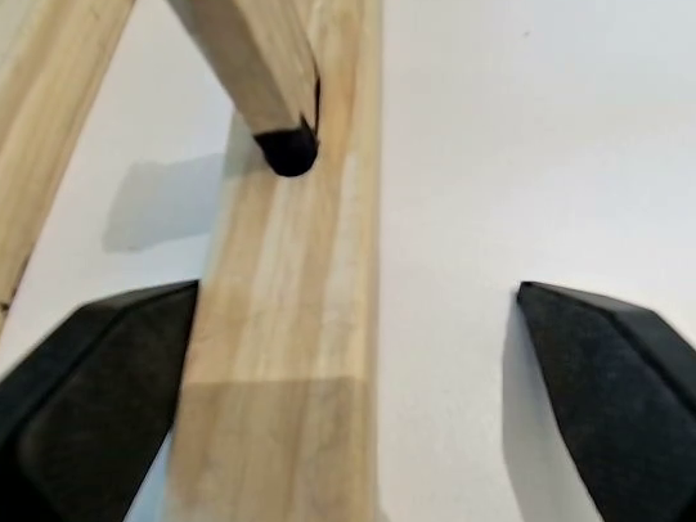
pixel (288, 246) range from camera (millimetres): 85
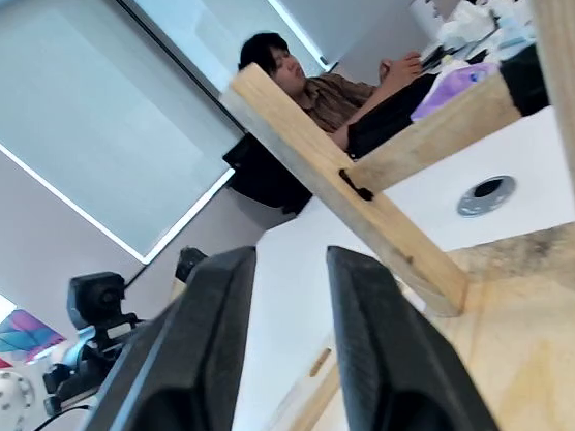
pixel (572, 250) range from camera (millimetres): 187
